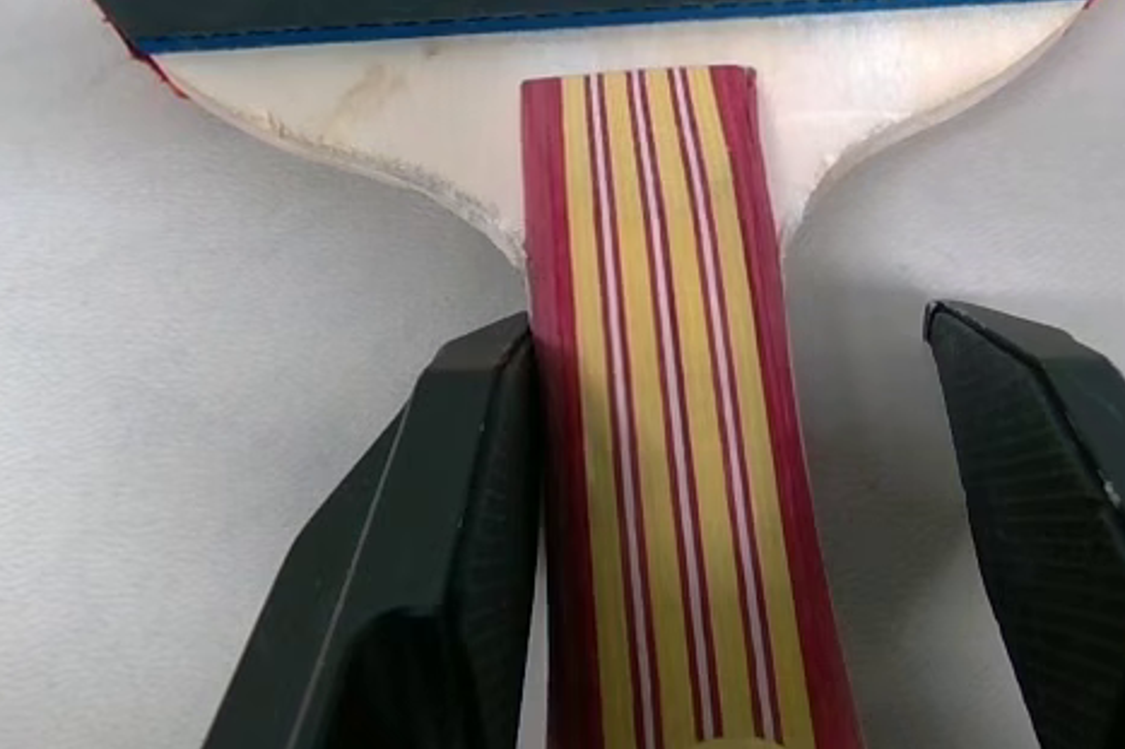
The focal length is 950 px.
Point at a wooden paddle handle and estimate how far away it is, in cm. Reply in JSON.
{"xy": [694, 629], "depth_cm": 7.6}
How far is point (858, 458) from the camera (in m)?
0.108
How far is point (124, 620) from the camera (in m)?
0.102
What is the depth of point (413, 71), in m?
0.106
